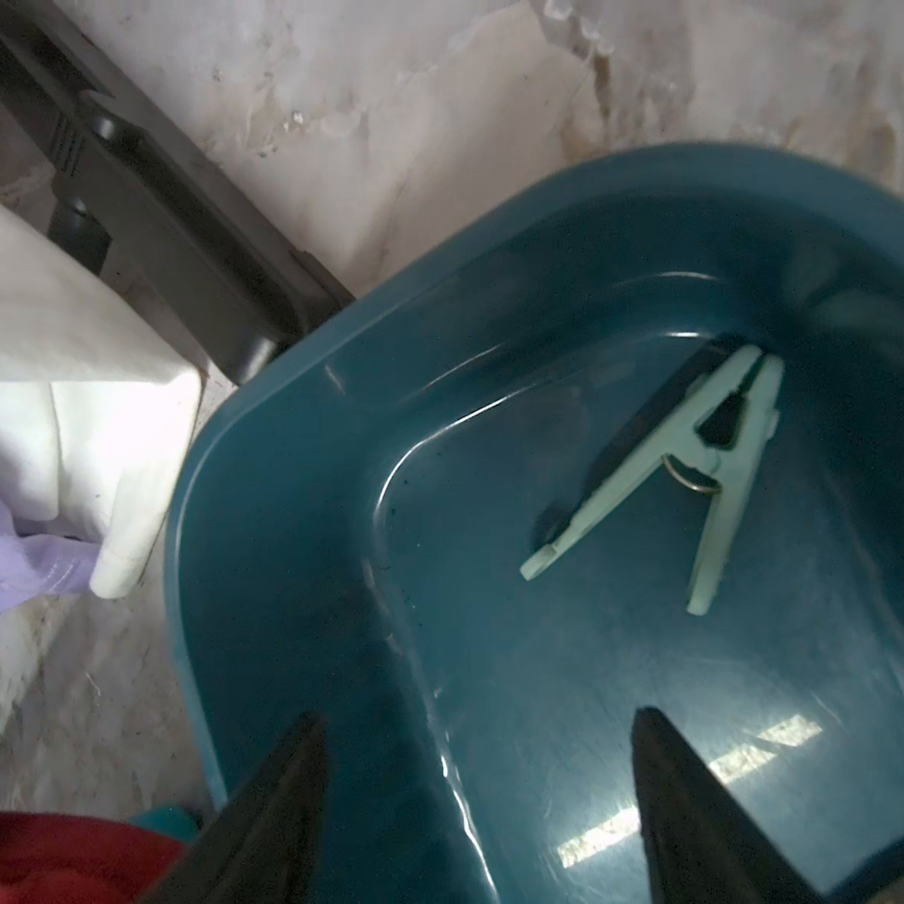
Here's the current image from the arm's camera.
Question: how far do the fingers have to go forward to get to the teal tray at <317, 438>
Answer: Estimated 2.2in.

Question: Before grasping the teal tray at <317, 438>, what lateral and vertical alignment move is needed?
Answer: 1.7in to the left and 1.2in up.

Question: distance gripper fingertips→the mint clothespin at <655, 454>?
Answer: I estimate 2.8in.

